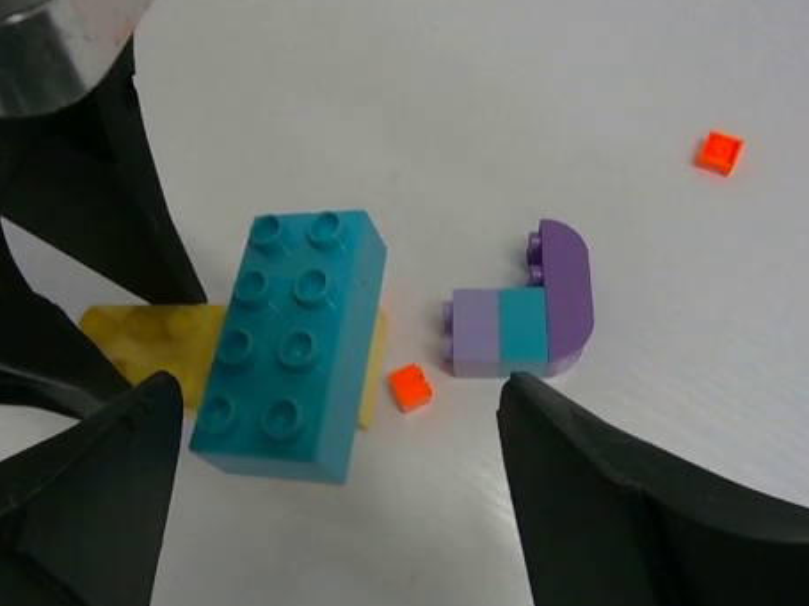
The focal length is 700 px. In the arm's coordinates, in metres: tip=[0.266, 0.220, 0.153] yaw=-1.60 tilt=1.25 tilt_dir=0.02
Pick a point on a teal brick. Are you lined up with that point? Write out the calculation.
Teal brick: at (523, 331)
Where the gripper would land if lowered straight down: (345, 400)
Error right in the picture ≈ 0.052 m
Error up in the picture ≈ 0.055 m
Picture right, in the arm's axes = (cos(yaw), sin(yaw)) = (cos(-1.60), sin(-1.60)) = (-0.029, -1.000)
Picture up, in the arm's axes = (-sin(yaw), cos(yaw)) = (1.000, -0.029)
Move = error right × picture right + error up × picture up = 0.052 × (-0.029, -1.000) + 0.055 × (1.000, -0.029) = (0.053, -0.054) m
Goal = tip + move = (0.266, 0.220) + (0.053, -0.054) = (0.319, 0.166) m
Length of the move = √(0.053² + (-0.054)²) = 0.076 m
Lined up (within 0.02 m)? 0.076 ≥ 0.02, so no
